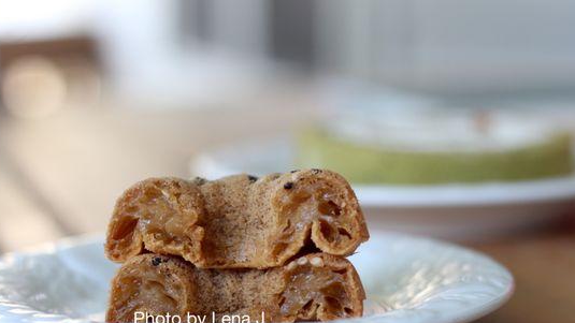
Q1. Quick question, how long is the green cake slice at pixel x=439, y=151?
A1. ~117 mm

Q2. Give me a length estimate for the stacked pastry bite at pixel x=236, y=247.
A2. ~74 mm

